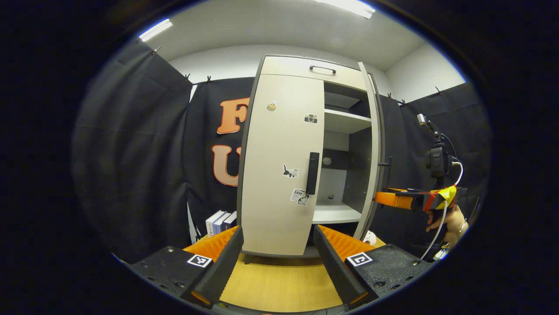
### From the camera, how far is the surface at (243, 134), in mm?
458 millimetres

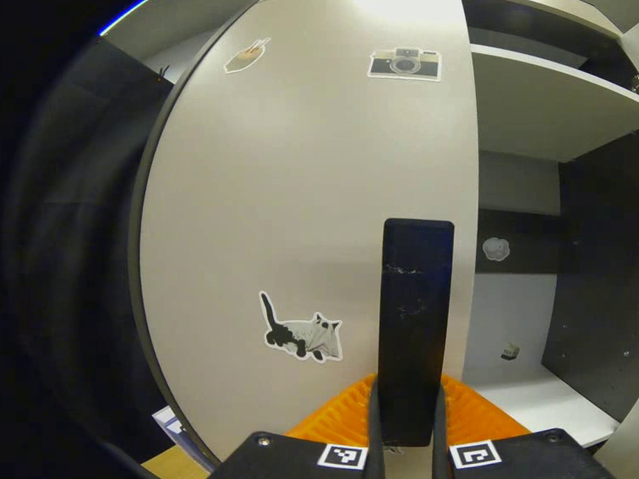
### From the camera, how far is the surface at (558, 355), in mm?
281 millimetres

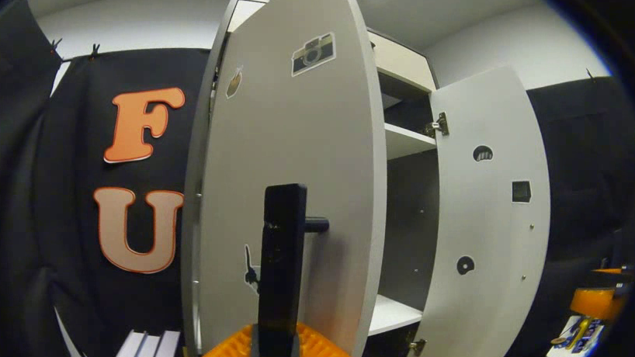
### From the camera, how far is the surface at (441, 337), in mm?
371 millimetres

